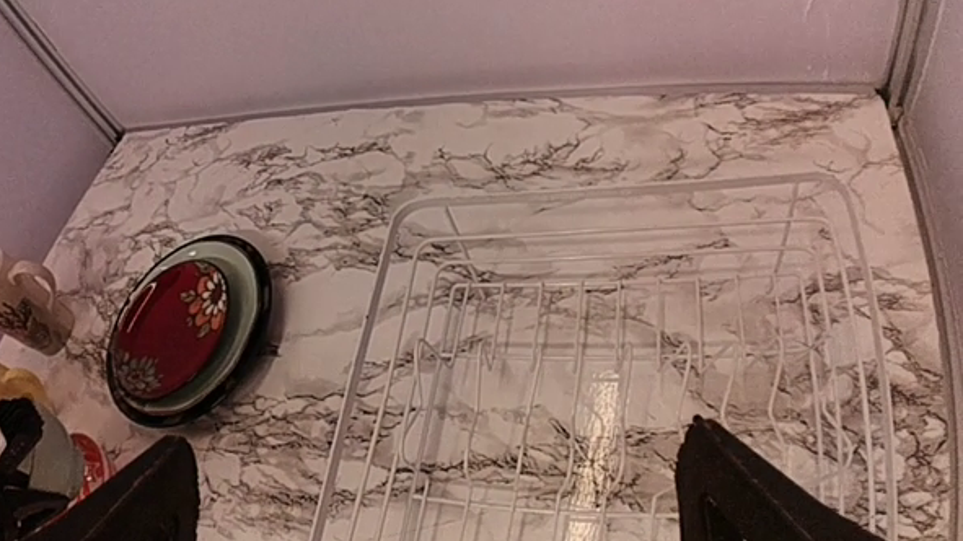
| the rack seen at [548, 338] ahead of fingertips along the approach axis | 10 inches |
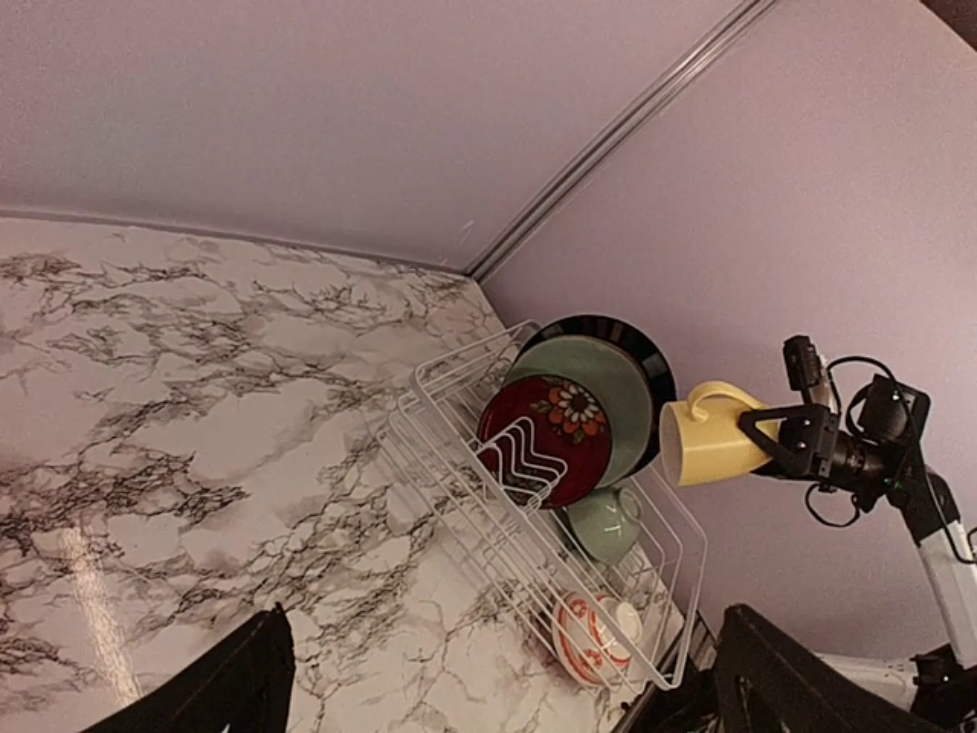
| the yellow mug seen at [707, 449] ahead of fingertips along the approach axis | 12 inches |
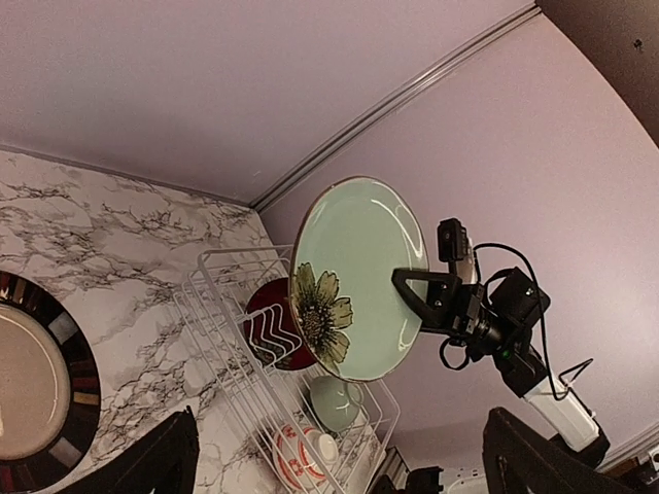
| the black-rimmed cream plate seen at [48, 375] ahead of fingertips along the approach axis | 5 inches |
